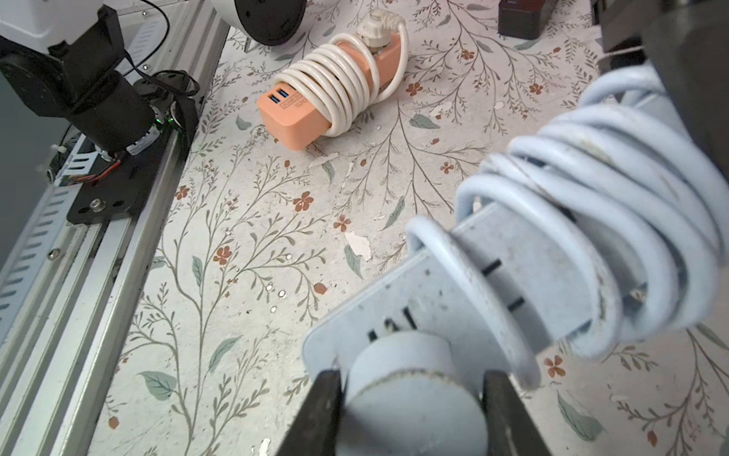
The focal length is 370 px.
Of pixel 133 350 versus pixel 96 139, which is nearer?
pixel 133 350

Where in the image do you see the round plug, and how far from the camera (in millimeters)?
[409,421], 83 millimeters

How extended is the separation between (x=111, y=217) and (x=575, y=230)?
41.1cm

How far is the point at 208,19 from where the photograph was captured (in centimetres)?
55.6

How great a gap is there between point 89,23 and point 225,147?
14.0 cm

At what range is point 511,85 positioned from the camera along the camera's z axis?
0.349 meters

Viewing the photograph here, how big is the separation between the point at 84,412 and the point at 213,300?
0.102 metres

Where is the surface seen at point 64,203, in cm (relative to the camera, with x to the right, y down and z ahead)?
(-29.8, -2.6, 41.3)

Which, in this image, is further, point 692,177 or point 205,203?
point 205,203

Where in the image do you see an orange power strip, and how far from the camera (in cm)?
(291, 121), 32.0 cm

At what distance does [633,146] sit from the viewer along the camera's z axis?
0.100 metres

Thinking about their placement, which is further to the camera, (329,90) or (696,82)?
(329,90)

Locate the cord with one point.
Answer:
[602,216]

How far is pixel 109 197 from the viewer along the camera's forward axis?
15.37 inches

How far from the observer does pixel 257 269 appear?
320mm

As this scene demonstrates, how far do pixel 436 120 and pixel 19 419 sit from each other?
1.277 feet

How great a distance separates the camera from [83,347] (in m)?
0.325

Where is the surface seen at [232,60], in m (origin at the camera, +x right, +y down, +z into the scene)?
(-0.169, -0.206, 0.484)

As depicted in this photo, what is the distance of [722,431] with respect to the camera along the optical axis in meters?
0.189

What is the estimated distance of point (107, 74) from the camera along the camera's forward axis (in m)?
0.363
